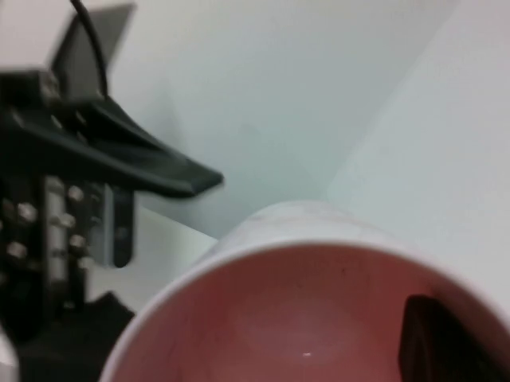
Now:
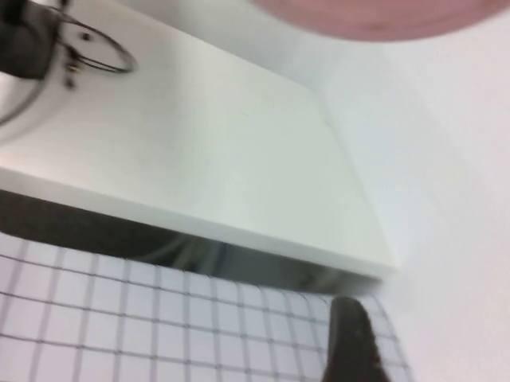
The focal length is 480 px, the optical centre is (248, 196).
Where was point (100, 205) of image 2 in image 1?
out of view
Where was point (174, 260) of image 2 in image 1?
out of view
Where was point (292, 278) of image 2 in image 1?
out of view
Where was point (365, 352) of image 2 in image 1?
on the gripper
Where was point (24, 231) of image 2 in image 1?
out of view
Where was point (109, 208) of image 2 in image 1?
out of view
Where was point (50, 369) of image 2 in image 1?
out of view
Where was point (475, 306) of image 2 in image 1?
out of view
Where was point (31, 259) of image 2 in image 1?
out of view
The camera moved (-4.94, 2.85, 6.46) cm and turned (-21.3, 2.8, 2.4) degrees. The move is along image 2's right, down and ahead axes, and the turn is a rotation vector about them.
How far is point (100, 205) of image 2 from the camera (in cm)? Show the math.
Match in image 1: out of view, so can't triangulate
Depth by eye ≈ 62.6 cm
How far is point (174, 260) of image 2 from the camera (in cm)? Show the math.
Match in image 1: out of view, so can't triangulate
Depth by eye ≈ 70.3 cm
